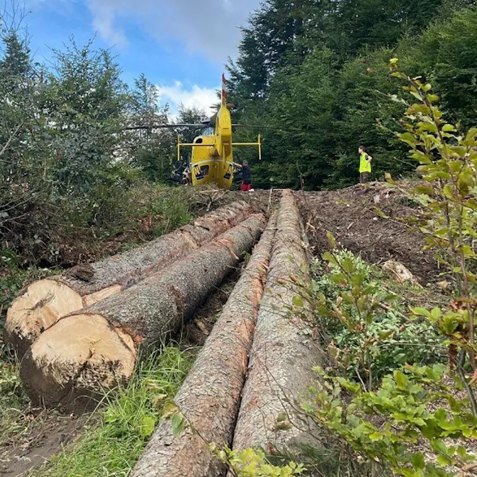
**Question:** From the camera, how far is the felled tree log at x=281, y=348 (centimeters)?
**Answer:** Approx. 496 cm

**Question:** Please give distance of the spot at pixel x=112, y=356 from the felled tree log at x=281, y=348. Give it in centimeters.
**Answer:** Approx. 164 cm

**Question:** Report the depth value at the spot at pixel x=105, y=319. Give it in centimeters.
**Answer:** Approx. 540 cm

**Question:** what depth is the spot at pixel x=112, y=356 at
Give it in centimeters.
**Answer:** Approx. 531 cm

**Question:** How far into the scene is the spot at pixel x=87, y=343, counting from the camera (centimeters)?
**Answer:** Approx. 527 cm

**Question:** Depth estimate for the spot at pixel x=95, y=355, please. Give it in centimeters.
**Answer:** Approx. 528 cm

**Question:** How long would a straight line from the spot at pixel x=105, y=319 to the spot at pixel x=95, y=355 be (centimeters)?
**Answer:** Approx. 35 cm

